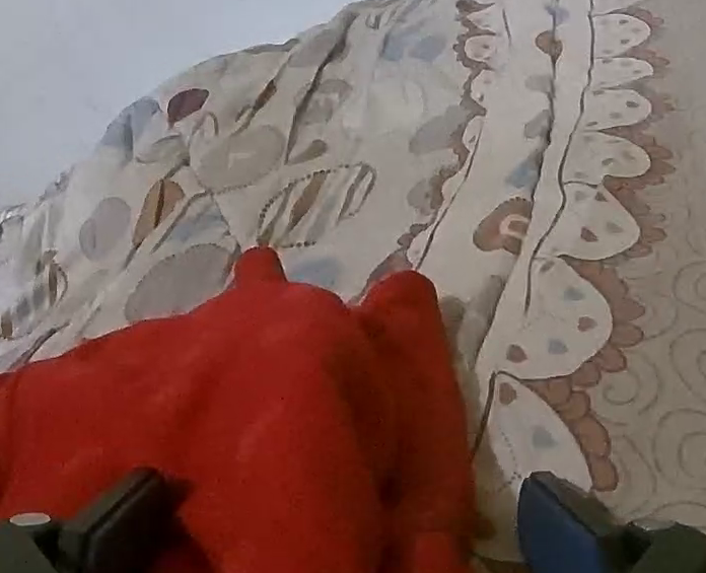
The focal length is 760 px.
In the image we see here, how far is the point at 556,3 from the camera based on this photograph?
1.550ft

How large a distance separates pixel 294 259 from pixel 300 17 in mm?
1141

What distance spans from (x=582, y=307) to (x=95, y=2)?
5.067 feet

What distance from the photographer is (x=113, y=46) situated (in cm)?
151.7

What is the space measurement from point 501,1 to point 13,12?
1398mm

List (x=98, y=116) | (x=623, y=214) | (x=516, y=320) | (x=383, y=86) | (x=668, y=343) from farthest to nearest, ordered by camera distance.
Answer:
1. (x=98, y=116)
2. (x=383, y=86)
3. (x=623, y=214)
4. (x=516, y=320)
5. (x=668, y=343)

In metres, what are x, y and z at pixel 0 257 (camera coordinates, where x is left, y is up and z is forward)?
(0.328, 0.029, 0.653)

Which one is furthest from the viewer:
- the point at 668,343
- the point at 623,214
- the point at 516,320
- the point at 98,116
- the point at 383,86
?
the point at 98,116

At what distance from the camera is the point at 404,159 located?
0.430 m

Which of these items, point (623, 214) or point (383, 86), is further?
point (383, 86)

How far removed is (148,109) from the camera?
69.9 centimetres

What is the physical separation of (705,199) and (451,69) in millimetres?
292

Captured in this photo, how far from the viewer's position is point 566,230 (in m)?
0.245

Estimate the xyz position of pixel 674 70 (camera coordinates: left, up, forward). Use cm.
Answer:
(-15.1, 10.3, 32.6)

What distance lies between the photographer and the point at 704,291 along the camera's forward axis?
7.05 inches

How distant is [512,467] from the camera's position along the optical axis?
0.497ft

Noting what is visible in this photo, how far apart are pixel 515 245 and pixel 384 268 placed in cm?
8.4

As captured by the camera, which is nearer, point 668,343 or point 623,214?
point 668,343

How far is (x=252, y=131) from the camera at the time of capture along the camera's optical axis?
0.564 meters

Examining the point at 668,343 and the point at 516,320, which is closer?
the point at 668,343

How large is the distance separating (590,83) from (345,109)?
0.215m

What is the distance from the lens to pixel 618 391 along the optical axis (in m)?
0.159

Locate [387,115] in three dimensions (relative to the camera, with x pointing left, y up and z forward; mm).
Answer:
(-23, 112, 489)
